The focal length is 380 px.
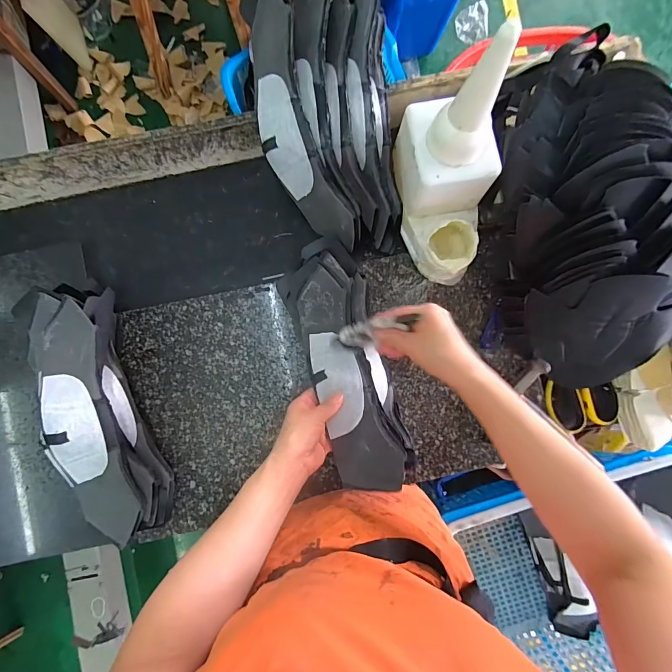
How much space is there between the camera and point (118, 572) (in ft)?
3.351

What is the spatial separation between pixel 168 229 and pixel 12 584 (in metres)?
1.532

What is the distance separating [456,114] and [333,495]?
478mm

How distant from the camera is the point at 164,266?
22.86 inches

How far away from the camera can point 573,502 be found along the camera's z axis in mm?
338

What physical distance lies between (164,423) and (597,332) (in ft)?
2.087

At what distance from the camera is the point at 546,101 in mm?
518

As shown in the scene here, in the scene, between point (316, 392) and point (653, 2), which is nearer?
point (316, 392)

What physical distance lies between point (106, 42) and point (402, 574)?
1.882 meters

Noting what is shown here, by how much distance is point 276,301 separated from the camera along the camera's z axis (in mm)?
570

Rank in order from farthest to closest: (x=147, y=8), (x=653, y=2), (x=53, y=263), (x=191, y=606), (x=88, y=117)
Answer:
(x=653, y=2)
(x=88, y=117)
(x=147, y=8)
(x=53, y=263)
(x=191, y=606)

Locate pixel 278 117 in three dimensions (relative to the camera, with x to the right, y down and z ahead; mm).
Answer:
(-75, -273, 480)

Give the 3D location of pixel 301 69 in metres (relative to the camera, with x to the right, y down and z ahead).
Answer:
(-0.046, -0.331, 0.481)

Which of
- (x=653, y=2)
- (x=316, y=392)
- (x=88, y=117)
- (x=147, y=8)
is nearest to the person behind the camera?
(x=316, y=392)

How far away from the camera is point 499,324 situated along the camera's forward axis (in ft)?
1.930

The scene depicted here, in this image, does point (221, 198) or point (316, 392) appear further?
point (221, 198)

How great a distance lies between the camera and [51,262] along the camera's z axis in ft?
1.801

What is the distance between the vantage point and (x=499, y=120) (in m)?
0.556

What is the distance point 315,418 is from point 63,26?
172.4 centimetres

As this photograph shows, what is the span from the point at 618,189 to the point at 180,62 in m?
1.501

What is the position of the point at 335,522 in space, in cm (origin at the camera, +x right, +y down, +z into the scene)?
(-0.2, 20.5, 40.4)

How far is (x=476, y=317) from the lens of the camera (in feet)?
1.948

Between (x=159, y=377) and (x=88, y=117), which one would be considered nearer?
(x=159, y=377)
